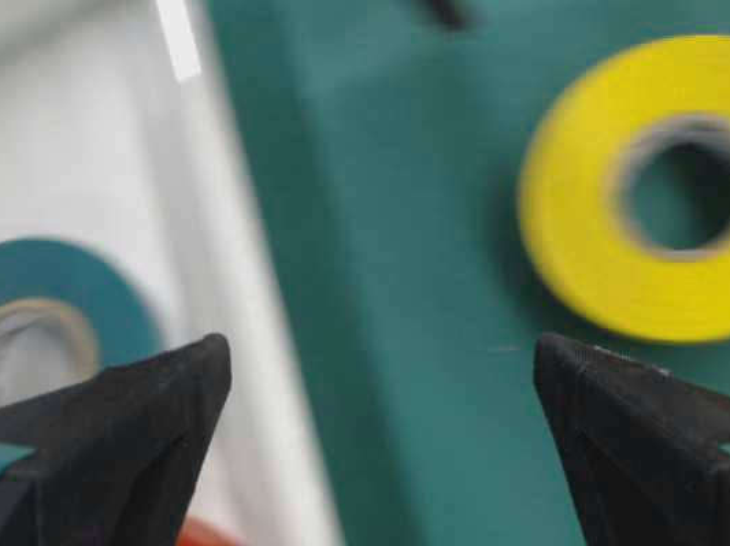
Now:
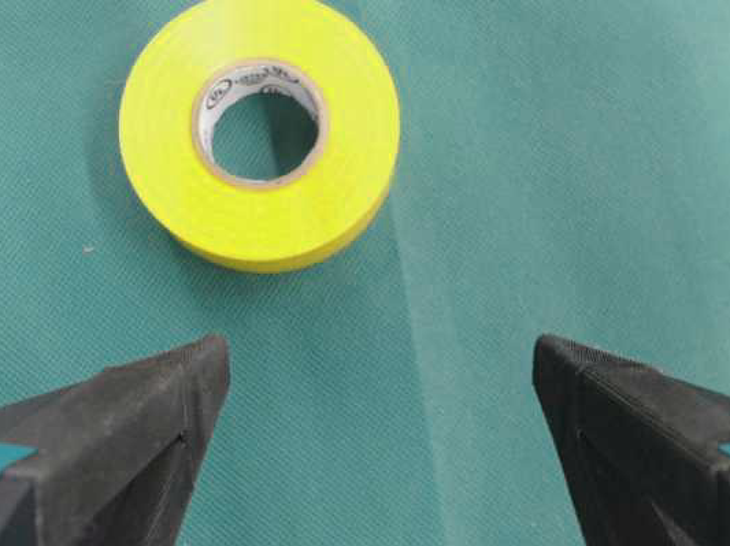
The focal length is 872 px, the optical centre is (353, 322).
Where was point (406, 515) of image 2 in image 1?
out of view
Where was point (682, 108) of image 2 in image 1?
out of view
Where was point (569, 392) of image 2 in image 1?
on the gripper
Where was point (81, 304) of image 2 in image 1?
[504, 408]
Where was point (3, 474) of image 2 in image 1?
on the gripper
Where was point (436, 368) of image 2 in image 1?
out of view
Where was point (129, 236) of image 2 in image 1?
[539, 328]
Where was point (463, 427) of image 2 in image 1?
out of view
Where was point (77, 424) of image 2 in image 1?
on the gripper
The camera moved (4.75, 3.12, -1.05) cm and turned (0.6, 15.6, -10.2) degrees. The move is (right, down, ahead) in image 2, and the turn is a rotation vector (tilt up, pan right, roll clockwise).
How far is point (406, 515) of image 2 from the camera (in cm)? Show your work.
In image 1: out of view, so can't triangulate
Estimated depth ~ 23.5 cm
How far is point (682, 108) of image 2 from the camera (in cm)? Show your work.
In image 1: out of view, so can't triangulate
Estimated depth ~ 25.0 cm
